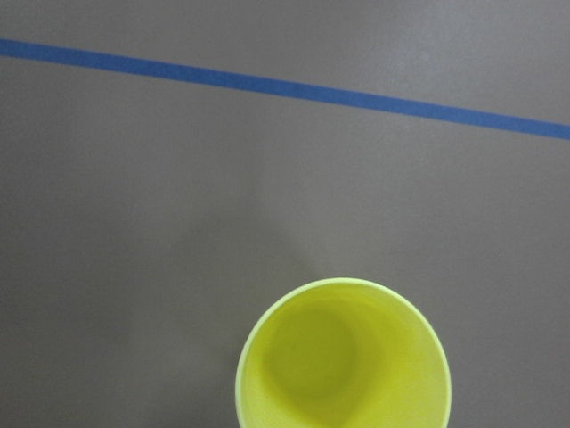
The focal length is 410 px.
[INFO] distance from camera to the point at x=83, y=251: 223 mm
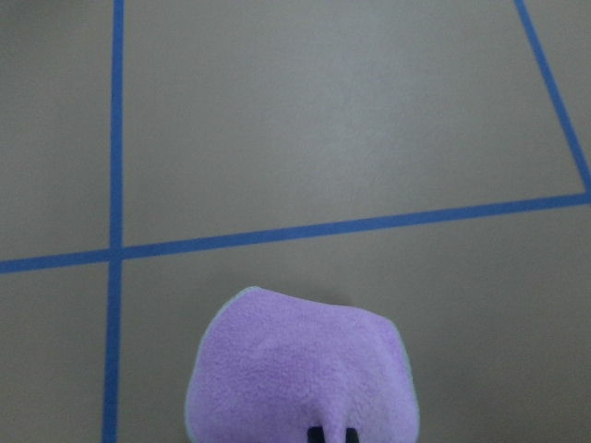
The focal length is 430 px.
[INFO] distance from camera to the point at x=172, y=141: 365 mm
